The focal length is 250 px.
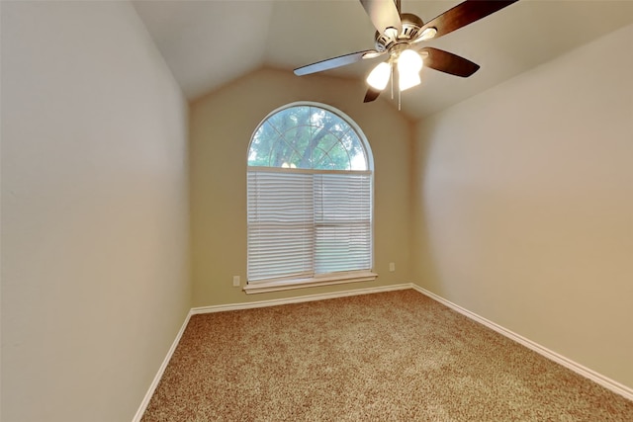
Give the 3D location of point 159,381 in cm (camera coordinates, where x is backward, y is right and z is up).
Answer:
(-169, -106, -116)

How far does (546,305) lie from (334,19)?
9.58 ft

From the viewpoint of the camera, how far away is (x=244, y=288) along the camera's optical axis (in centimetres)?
286

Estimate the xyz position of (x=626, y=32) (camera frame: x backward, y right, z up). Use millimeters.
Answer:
(-1566, 1938, 1119)

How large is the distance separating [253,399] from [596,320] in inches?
92.8

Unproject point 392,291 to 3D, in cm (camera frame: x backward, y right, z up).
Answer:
(-343, 103, -110)

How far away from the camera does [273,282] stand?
301 cm

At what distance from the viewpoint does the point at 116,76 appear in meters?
1.18

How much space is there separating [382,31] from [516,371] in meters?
2.42

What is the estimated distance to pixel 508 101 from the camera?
7.41 feet

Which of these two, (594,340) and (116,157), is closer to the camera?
(116,157)

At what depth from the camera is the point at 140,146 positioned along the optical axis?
4.77 ft

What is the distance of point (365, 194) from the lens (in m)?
3.41

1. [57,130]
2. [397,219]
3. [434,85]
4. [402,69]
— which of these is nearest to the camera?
[57,130]

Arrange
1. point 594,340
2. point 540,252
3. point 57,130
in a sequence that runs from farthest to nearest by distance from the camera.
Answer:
point 540,252 > point 594,340 > point 57,130

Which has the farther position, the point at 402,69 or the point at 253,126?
the point at 253,126

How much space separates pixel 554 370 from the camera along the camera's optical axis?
5.98ft

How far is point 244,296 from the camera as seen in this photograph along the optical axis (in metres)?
2.88

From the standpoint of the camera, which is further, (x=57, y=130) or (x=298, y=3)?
(x=298, y=3)

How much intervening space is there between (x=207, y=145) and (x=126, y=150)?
1.51 meters

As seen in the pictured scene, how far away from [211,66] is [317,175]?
5.23 feet

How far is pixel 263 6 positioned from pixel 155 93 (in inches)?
40.2

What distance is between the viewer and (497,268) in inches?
94.3
